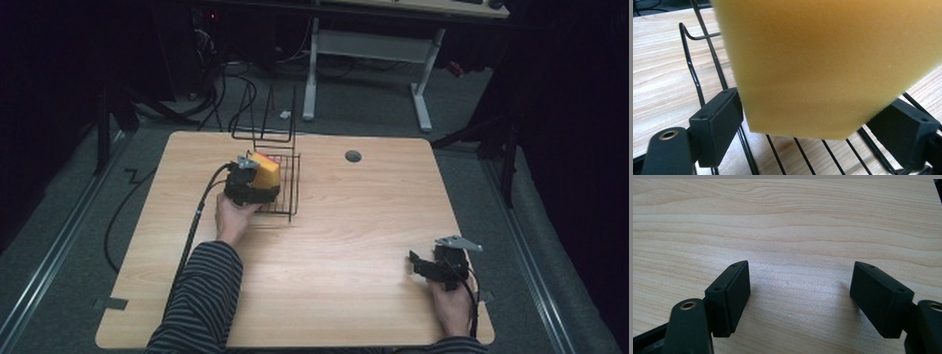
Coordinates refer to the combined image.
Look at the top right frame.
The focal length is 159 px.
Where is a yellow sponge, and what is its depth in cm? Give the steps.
Location: (822, 62)
Edge pixels: (733, 69), (930, 69)
Apparent size = 930 - 733 = 197 px
Actual size ≈ 5.6 cm
Distance = focal length * actual size / apparent size = 159 * 5.6 / 197 = 4.5 cm
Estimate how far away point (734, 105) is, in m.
0.085
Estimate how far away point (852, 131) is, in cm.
8.2
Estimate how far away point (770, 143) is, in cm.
14.6
